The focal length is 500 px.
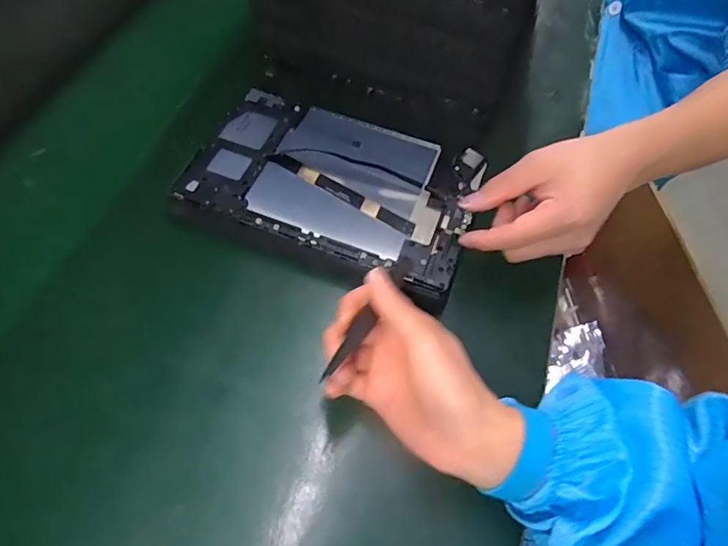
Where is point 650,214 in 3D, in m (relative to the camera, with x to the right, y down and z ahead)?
(0.394, -0.081, 0.688)

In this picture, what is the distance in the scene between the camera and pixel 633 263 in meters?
0.72

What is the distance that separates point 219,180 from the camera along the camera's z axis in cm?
42.1

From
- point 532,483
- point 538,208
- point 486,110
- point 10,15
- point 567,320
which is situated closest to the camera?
point 532,483

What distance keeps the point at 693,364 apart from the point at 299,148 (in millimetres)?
589

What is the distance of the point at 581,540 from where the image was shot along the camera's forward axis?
265 mm

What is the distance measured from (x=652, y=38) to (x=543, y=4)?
229 mm

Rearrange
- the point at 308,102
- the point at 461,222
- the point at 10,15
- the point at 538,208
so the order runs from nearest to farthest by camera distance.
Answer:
the point at 538,208, the point at 461,222, the point at 308,102, the point at 10,15

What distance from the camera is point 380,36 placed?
434 mm

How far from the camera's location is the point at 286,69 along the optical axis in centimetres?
49.3

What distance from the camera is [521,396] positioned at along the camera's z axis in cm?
38.4

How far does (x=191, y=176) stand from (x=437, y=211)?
0.686 ft

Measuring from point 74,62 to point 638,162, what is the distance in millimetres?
732

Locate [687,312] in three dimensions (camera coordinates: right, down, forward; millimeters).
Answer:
(422, 51, 654)

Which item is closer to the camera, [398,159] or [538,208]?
[538,208]

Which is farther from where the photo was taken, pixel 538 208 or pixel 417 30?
pixel 417 30

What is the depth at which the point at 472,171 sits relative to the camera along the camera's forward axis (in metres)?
0.44

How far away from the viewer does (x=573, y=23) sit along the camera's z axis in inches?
23.78

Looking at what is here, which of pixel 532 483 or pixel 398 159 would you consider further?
pixel 398 159

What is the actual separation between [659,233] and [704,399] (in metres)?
0.44

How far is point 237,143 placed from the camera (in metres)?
0.44

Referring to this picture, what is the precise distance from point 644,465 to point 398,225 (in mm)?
236

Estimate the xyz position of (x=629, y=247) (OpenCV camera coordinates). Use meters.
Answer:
(0.382, -0.036, 0.720)
